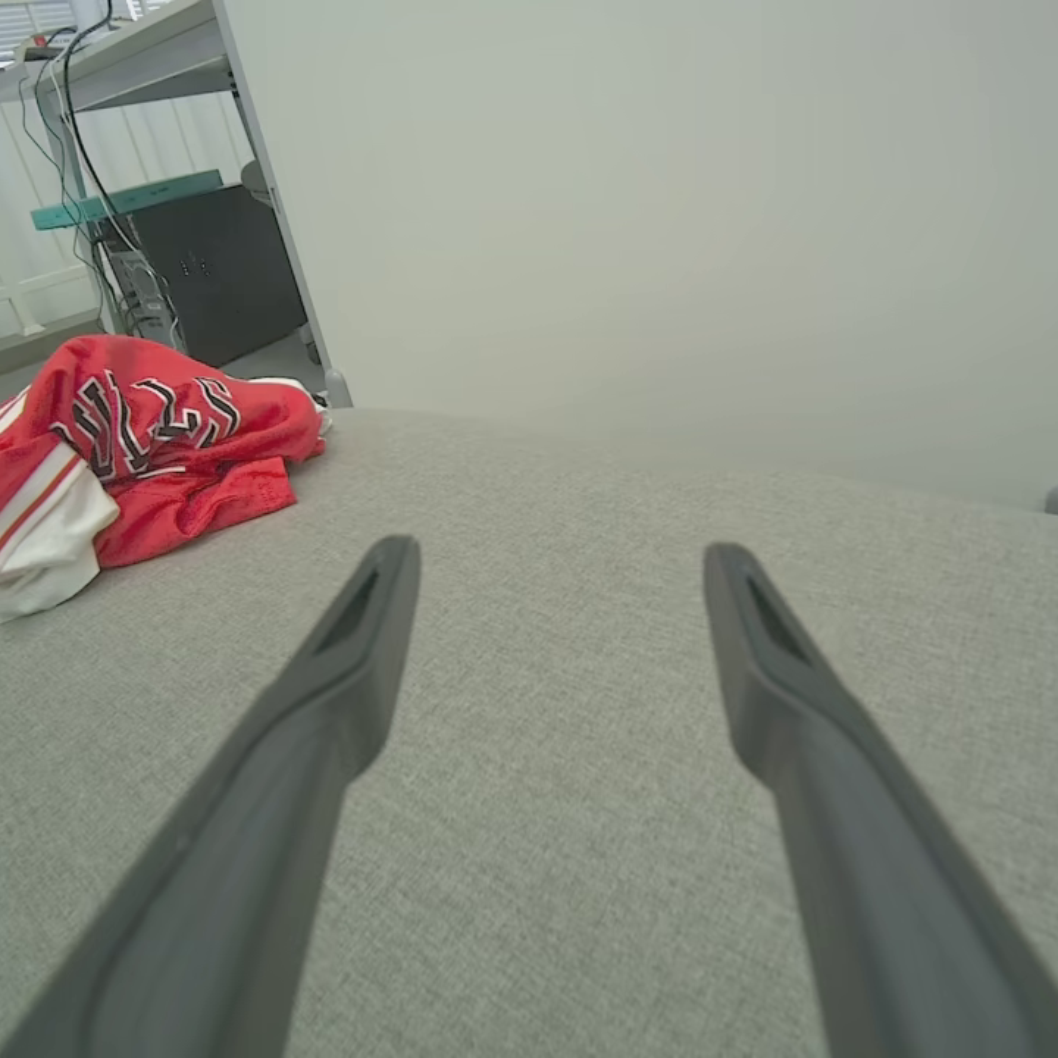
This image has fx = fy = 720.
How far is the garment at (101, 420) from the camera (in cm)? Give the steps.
True span ≈ 12.2 cm
Endpoints: (68, 343), (158, 552)
Span in pixels = sqrt((158 - 68)^2 + (552 - 343)^2) = 228 px
Depth = focal length * true span / span in pixels = 720 * 12.2 / 228 = 38.5 cm
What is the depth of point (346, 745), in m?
0.077
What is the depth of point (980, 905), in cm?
5.7
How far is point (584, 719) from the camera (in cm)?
24.2
